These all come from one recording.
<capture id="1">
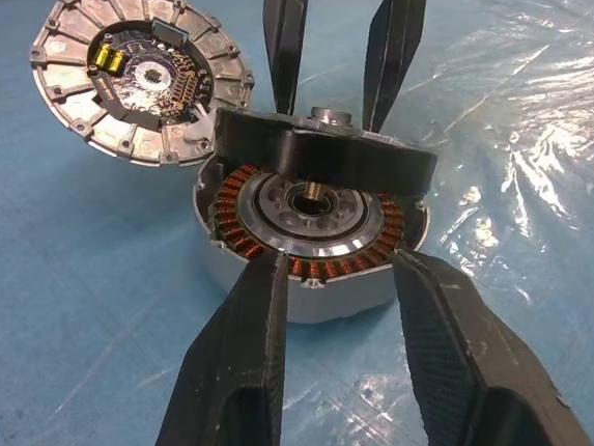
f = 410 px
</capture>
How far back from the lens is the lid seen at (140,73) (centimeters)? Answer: 18.0 cm.
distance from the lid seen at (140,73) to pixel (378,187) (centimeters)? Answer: 12.3 cm.
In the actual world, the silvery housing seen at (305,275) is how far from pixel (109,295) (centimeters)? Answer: 8.8 cm.
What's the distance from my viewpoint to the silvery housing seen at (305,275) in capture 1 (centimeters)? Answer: 14.1 cm.
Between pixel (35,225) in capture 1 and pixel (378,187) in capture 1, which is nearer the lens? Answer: Pixel (378,187) in capture 1.
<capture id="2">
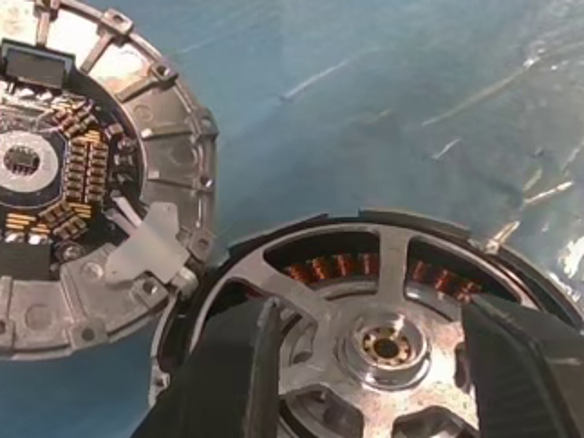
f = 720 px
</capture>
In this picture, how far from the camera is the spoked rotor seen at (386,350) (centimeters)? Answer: 13.8 cm.
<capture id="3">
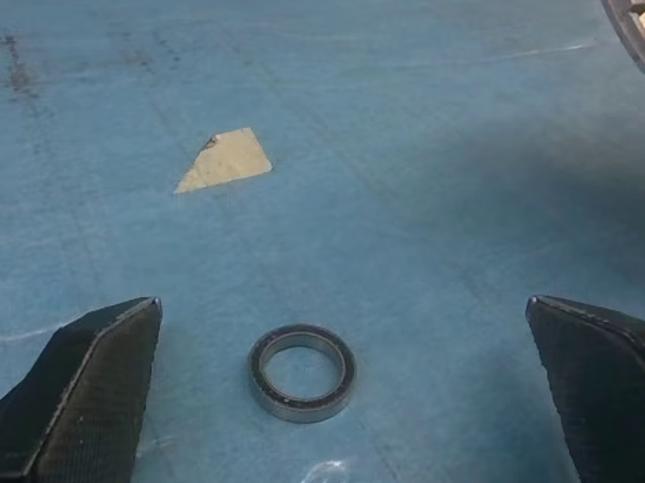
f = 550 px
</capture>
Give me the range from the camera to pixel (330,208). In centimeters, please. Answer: 15.1 cm.
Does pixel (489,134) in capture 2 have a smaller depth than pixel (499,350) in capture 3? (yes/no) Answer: No.
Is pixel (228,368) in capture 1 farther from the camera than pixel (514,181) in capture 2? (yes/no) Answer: No.
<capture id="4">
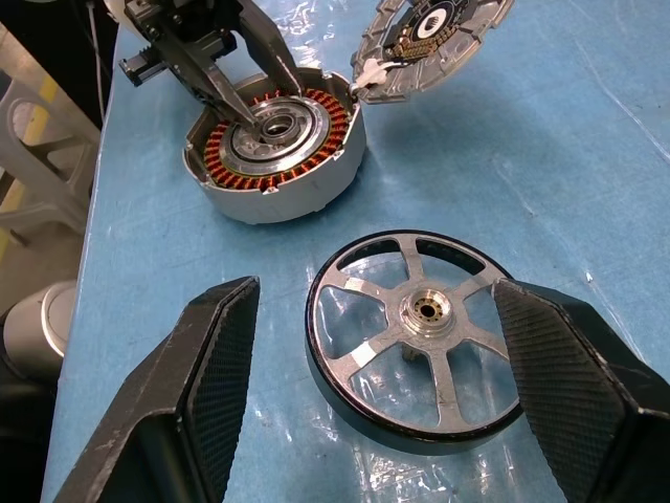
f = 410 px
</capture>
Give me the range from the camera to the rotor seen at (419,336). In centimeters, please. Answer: 13.8 cm.
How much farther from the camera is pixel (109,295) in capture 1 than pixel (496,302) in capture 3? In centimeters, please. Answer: 4.2 cm.
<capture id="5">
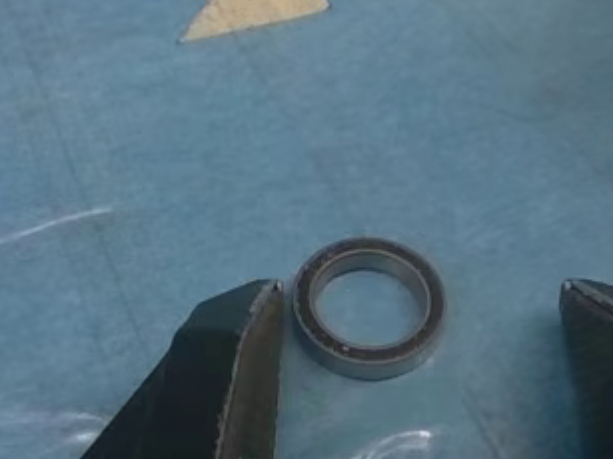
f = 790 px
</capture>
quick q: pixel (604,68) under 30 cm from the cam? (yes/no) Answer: Yes.
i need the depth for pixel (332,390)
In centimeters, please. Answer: 10.6 cm.
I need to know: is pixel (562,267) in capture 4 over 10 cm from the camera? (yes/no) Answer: Yes.
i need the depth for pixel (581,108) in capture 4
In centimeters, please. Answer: 21.9 cm.
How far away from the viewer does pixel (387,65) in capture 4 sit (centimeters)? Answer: 20.1 cm.
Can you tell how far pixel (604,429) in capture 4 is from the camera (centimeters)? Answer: 6.3 cm.
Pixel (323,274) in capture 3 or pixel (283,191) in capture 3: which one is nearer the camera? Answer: Pixel (323,274) in capture 3.
